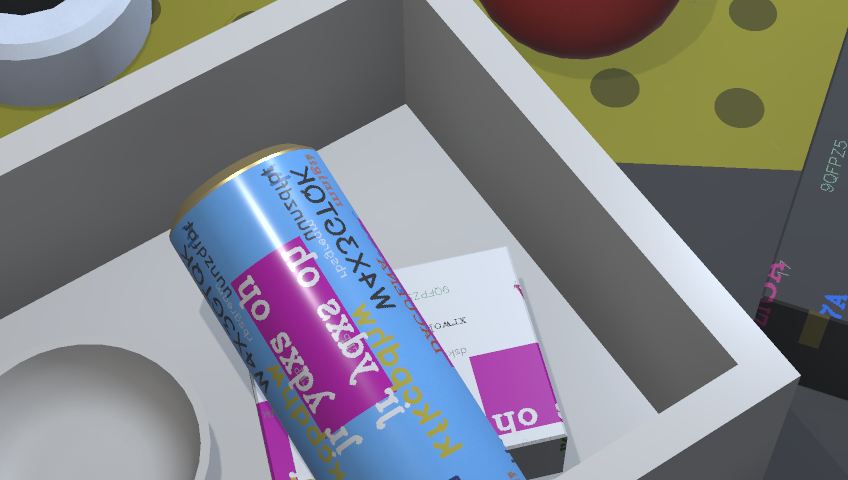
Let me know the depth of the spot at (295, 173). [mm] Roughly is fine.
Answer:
525 millimeters
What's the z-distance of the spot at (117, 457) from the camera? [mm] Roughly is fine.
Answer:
560 millimeters
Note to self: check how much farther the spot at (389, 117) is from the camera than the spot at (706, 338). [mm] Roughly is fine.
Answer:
126 millimeters
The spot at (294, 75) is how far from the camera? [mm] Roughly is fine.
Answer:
586 millimeters
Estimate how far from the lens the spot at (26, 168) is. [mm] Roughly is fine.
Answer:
540 millimeters
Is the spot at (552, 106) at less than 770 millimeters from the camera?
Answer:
Yes
